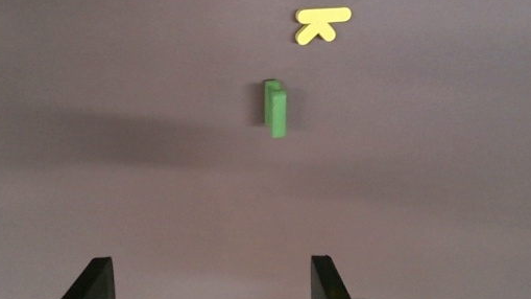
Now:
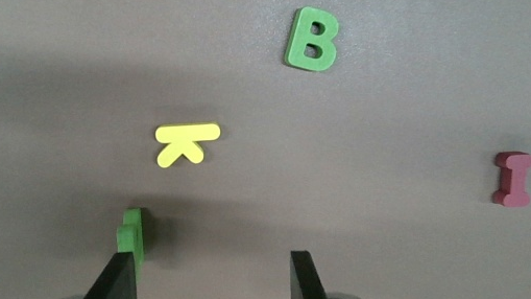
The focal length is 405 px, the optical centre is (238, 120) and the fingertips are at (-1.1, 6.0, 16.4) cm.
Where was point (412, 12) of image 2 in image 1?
out of view
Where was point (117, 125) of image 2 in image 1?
[264, 9]
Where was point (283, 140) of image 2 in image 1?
[401, 23]
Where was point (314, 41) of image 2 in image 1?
out of view
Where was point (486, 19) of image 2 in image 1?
out of view
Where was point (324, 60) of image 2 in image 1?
out of view
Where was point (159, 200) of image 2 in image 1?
[295, 72]
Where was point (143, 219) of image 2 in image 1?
[281, 88]
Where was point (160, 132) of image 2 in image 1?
[300, 14]
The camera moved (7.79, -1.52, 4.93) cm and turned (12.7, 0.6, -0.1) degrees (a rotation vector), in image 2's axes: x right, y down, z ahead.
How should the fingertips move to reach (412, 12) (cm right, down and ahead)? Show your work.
Match in image 1: out of view, so can't triangulate
Depth by eye ~ 21.8 cm
Right of the camera = (x - centre x) * depth / focal length = (412 - 238) * 21.8 / 405 = 9.4 cm
Down from the camera = (y - centre y) * depth / focal length = (12 - 120) * 21.8 / 405 = -5.8 cm
From the fingertips = (right, down, depth) - fingertips = (9.4, -5.8, 21.8) - (-1.1, 6.0, 16.4) = (10.5, -11.8, 5.4) cm
Is that point where the fingertips would close? no
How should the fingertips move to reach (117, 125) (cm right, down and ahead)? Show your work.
Match in image 1: (264, 9)
Lens distortion: small
With the camera's turn undone = (264, 9) rotated by (-12.7, -0.6, 0.1) degrees = (259, 101)
Parallax in x = 259 - 117 = 142 px
Pixels from centre = 259 - 238 = 21 px
Depth = (focal length * move right - pixels from centre * move ahead) / parallax = (405 * 7.79 - 21 * 4.93) / 142 = (3154.95 - 103.53) / 142 = 3051.42 / 142 = 21.5 cm
Right of the camera = (x - centre x) * depth / focal length = (117 - 238) * 21.5 / 405 = -6.4 cm
Down from the camera = (y - centre y) * depth / focal length = (125 - 120) * 21.5 / 405 = 0.3 cm
From the fingertips = (right, down, depth) - fingertips = (-6.4, 0.3, 21.5) - (-1.1, 6.0, 16.4) = (-5.3, -5.7, 5.1) cm
Is that point where the fingertips would close? no
